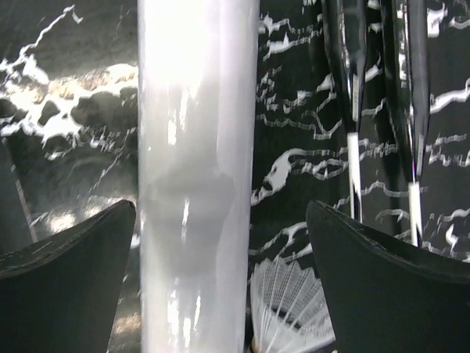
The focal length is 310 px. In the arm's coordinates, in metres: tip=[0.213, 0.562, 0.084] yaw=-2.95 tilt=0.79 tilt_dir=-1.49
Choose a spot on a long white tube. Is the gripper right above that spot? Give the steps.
Long white tube: at (198, 22)
Going straight down, the gripper lands at: (215, 200)
Error right in the picture: about -0.009 m
Error up in the picture: about 0.092 m
Picture right, in the arm's axes = (cos(yaw), sin(yaw)) = (cos(-2.95), sin(-2.95)) = (-0.982, -0.190)
Picture up, in the arm's axes = (-sin(yaw), cos(yaw)) = (0.190, -0.982)
Move = error right * picture right + error up * picture up = -0.009 * (-0.982, -0.190) + 0.092 * (0.190, -0.982) = (0.026, -0.089) m
Goal = tip + move = (0.213, 0.562) + (0.026, -0.089) = (0.239, 0.473) m
Distance to move = sqrt(0.026^2 + (-0.089)^2) = 0.093 m
Lined up (within 0.02 m)? 0.093 >= 0.02, so no
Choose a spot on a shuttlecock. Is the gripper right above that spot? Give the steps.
Shuttlecock: at (292, 322)
Going straight down, the gripper lands at: (215, 200)
Error right in the picture: about 0.062 m
Error up in the picture: about -0.108 m
Picture right, in the arm's axes = (cos(yaw), sin(yaw)) = (cos(-2.95), sin(-2.95)) = (-0.982, -0.190)
Picture up, in the arm's axes = (-sin(yaw), cos(yaw)) = (0.190, -0.982)
Move = error right * picture right + error up * picture up = 0.062 * (-0.982, -0.190) + (-0.108) * (0.190, -0.982) = (-0.081, 0.094) m
Goal = tip + move = (0.213, 0.562) + (-0.081, 0.094) = (0.132, 0.656) m
Distance to move = sqrt((-0.081)^2 + 0.094^2) = 0.124 m
Lined up (within 0.02 m)? 0.124 >= 0.02, so no
